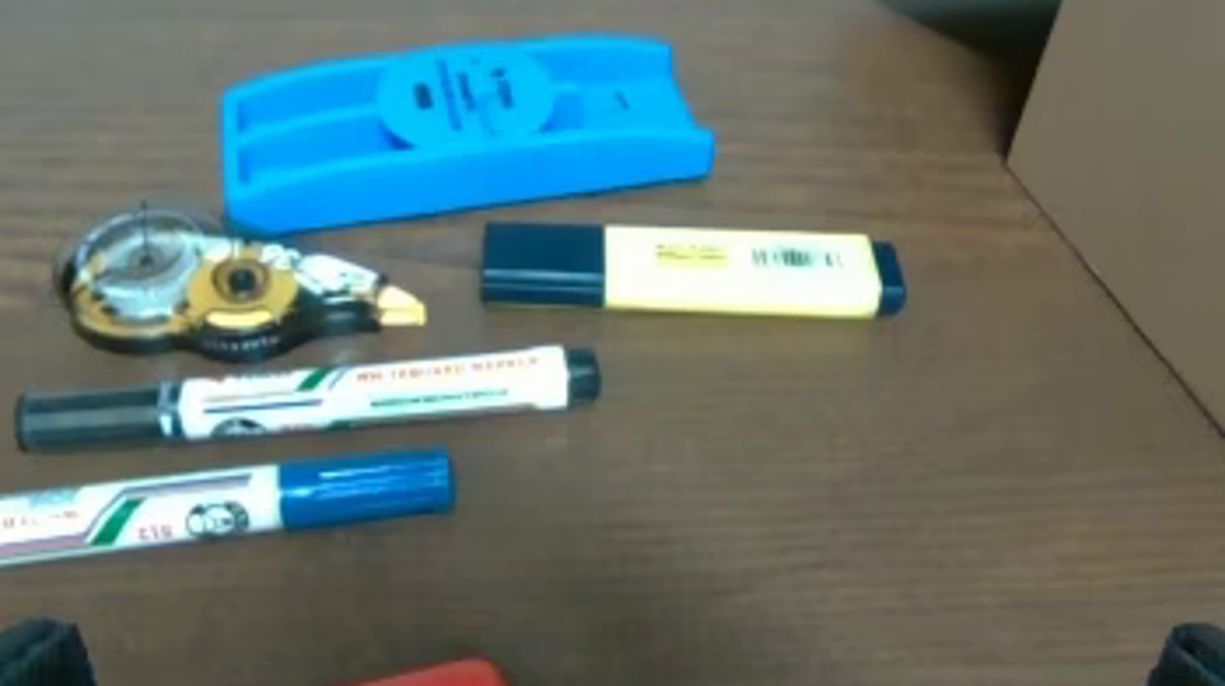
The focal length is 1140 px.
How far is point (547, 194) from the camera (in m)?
0.345
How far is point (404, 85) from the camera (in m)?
0.342
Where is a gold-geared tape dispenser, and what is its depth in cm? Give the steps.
Location: (169, 285)
Edges: (54, 273), (413, 300)
Size in pixels = √((413 - 54)² + (300 - 273)²) = 360 px
True size ≈ 9.8 cm
Distance = focal length × true size / size in pixels = 1140 × 9.8 / 360 = 31.0 cm
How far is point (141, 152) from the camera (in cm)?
35.6
